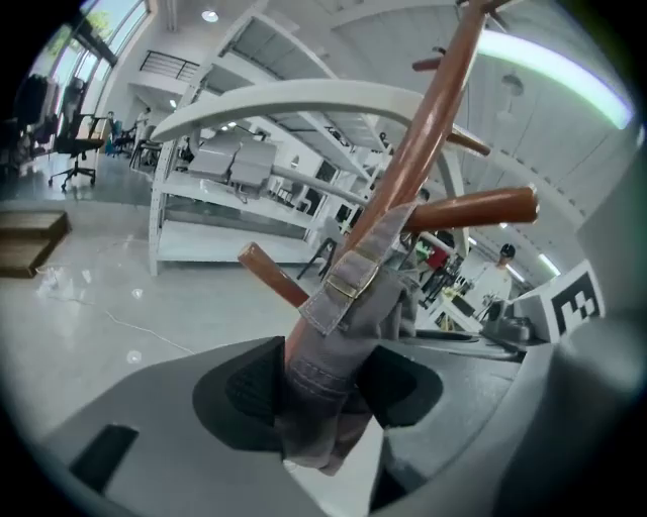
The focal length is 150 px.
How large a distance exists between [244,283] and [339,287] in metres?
1.411

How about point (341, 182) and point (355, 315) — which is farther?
point (341, 182)

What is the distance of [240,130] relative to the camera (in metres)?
2.104

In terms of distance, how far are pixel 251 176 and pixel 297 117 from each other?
139.0 centimetres

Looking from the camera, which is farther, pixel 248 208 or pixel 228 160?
pixel 248 208

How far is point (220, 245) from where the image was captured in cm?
134.2

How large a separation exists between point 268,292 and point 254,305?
0.739 ft

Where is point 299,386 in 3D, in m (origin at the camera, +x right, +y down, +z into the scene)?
(-0.014, 0.075, 0.074)

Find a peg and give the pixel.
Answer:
(473,209)

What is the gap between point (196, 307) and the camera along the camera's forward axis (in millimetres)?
841

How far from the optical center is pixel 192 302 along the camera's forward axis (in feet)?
2.784

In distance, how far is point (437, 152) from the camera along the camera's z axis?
0.093m

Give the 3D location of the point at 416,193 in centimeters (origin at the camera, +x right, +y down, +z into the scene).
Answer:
(7.8, -5.5, 11.2)

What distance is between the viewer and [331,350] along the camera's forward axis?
0.240 feet

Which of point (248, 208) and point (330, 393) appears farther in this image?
point (248, 208)

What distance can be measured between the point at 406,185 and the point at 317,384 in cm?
15.7

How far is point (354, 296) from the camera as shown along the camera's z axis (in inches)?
3.02

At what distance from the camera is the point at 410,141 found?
3.81 inches
